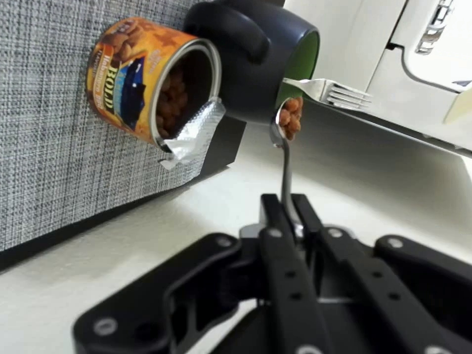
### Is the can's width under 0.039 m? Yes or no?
No.

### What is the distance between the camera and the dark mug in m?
0.27 m.

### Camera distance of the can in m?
0.23 m.

